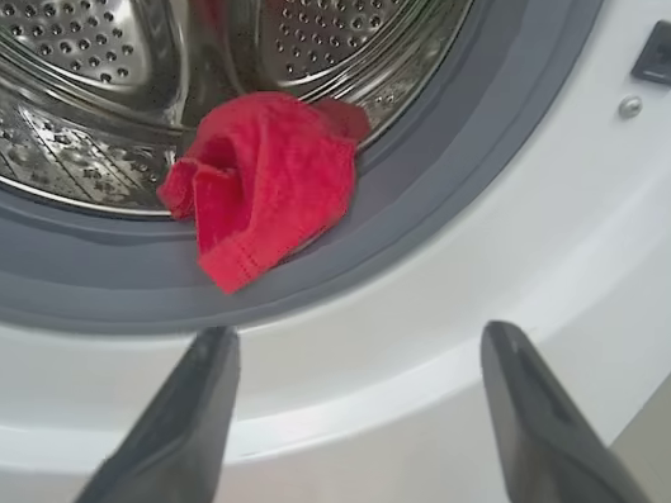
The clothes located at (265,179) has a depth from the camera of 27.3 centimeters.
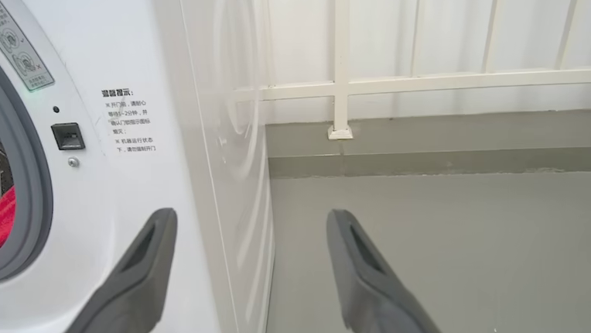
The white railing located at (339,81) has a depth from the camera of 122.9 centimeters.
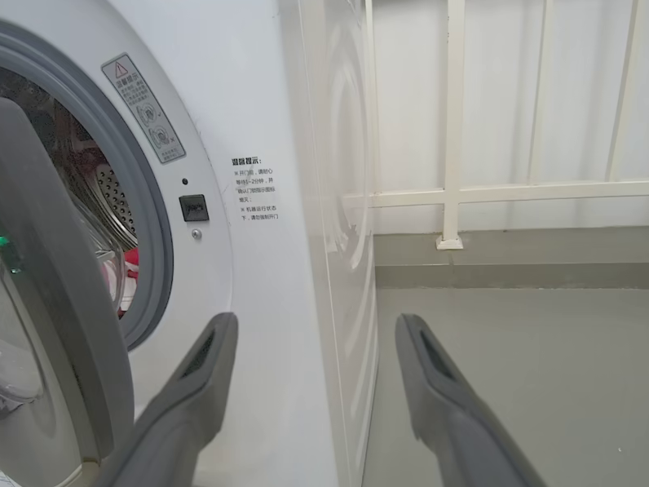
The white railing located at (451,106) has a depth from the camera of 114.6 centimeters.
